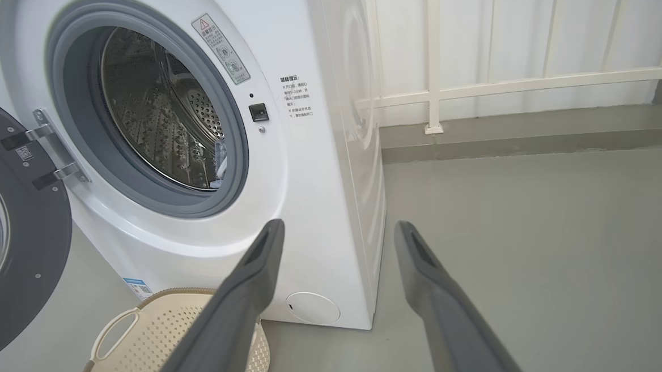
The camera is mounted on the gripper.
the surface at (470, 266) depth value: 62.8 cm.
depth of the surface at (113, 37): 41.1 cm.
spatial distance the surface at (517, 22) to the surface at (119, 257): 128.0 cm.
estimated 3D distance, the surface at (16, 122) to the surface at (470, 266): 87.3 cm.
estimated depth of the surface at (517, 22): 87.1 cm.
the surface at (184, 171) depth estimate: 58.9 cm.
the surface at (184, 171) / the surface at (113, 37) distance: 26.8 cm.
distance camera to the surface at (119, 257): 57.3 cm.
